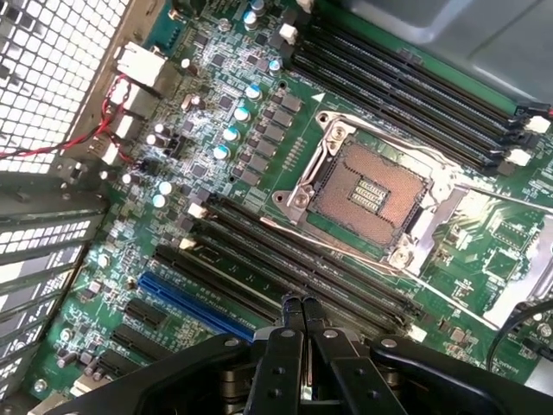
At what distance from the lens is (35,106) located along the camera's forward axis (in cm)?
15.5

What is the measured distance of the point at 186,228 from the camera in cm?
20.0

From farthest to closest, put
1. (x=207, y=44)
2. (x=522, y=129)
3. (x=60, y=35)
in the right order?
(x=207, y=44) > (x=522, y=129) > (x=60, y=35)

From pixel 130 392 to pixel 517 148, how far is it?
216 millimetres

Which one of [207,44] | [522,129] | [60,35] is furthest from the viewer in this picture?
[207,44]

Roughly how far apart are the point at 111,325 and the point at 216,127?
0.491 ft

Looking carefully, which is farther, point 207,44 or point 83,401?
point 207,44

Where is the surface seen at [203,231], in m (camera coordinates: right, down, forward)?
(-0.045, 0.012, 0.210)

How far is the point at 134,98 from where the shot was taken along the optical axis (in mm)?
189

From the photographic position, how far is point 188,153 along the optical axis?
0.217 meters

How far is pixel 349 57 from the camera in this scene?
0.201 meters

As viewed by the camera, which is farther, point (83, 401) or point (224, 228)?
point (224, 228)

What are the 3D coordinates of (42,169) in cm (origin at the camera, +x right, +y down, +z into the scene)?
(-12.5, -2.2, 18.0)

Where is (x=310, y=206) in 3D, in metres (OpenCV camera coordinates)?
(0.021, -0.003, 0.208)

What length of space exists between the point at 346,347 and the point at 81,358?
0.206 meters

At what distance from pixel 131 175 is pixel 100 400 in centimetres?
16.0

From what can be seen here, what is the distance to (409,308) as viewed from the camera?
203 mm

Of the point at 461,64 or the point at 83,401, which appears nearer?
the point at 83,401

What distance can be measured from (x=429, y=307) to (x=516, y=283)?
0.066m

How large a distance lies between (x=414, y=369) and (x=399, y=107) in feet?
0.512

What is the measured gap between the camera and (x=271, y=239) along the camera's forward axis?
0.215 metres

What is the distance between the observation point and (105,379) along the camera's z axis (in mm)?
224

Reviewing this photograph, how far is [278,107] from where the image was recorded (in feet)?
0.689
